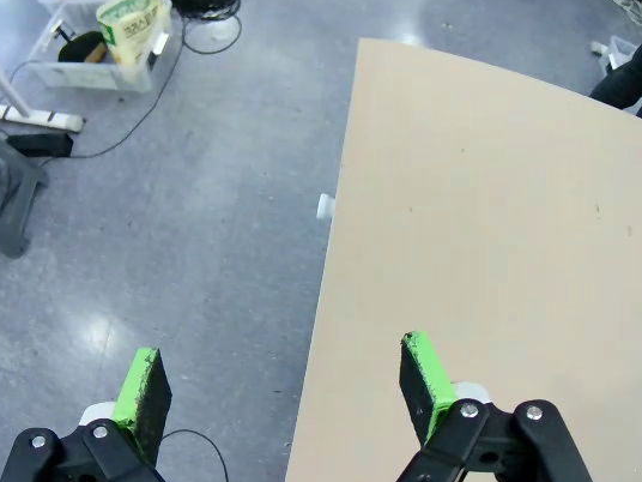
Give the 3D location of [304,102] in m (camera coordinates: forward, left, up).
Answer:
(1.518, 0.055, 0.500)

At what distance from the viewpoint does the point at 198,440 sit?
1.171 metres

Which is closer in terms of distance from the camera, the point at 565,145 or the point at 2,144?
the point at 565,145

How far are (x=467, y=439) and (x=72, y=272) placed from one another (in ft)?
4.916

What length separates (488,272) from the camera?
42.5 centimetres

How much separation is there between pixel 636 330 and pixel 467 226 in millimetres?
258

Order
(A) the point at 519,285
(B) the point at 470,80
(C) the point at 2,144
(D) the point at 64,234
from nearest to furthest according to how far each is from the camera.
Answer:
(A) the point at 519,285 → (B) the point at 470,80 → (C) the point at 2,144 → (D) the point at 64,234

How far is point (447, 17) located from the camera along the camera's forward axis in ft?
5.462

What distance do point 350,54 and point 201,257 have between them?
0.958m

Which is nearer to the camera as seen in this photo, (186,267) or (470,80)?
(470,80)

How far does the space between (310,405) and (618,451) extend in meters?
0.366

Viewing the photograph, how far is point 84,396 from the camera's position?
1.184 meters

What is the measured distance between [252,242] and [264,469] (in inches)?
27.59

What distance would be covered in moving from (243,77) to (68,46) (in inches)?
32.06

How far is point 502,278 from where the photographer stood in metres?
0.424

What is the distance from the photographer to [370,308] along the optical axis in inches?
16.02

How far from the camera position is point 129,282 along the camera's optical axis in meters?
1.304

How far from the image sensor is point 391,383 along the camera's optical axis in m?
0.388

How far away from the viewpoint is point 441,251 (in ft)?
1.406

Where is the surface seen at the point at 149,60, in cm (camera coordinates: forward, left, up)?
(151.4, 66.9, 70.9)

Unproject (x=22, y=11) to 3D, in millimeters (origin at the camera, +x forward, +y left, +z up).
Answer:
(1705, 1593, 1236)

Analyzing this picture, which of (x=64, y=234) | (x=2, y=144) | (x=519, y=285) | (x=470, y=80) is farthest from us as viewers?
(x=64, y=234)

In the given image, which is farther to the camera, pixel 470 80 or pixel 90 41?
pixel 90 41
